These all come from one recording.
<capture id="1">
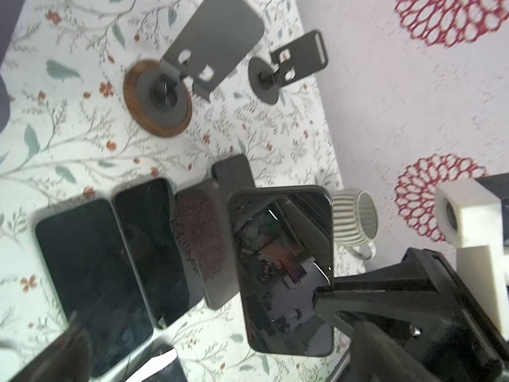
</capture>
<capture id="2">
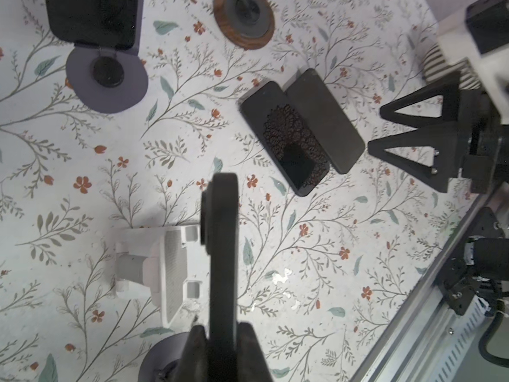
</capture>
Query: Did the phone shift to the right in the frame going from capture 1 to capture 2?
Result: yes
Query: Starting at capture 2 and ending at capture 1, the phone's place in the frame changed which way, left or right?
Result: left
